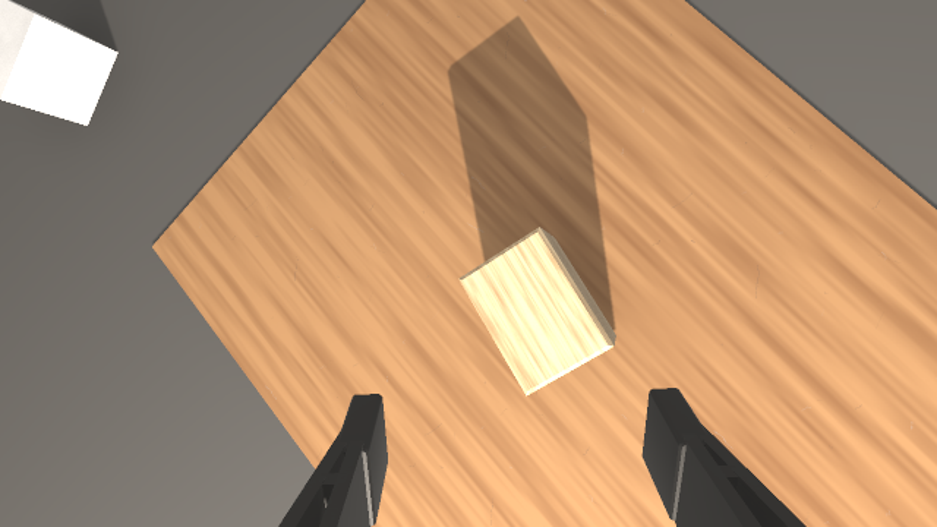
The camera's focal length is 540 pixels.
- How far away from the viewer does the block seen at (50, 65) sit? Report lengths in m. A rough figure will do.
- 0.29m
- Along the hand's up/down axis, how far is the block seen at (50, 65) from the gripper's pointing line? Report lengths in m. A rough figure will do.
- up 0.08m
- which way to nudge the arm for the block seen at (50, 65), left or right
- left
- distance from fingertips to the block seen at (538, 311)? Report lengths in m. A rough figure will do.
- 0.07m
- How far must you still advance to be level with the surface at (798, 488)? Report lengths in m. A rough figure will do.
- 0.06m
- Quick one: gripper-relative move to the surface at (769, 152), all three components? Report lengths in m. A rough figure will do.
- right 0.11m; up 0.05m; forward 0.11m
- From the fingertips, how far forward (along the gripper axis) is the surface at (49, 54)? Report lengths in m. A rough figure will do.
- 0.20m
- You're looking through the wrist camera. How would you move to aim straight at the surface at (798, 488)? Report lengths in m. A rough figure will do.
- right 0.12m; down 0.07m
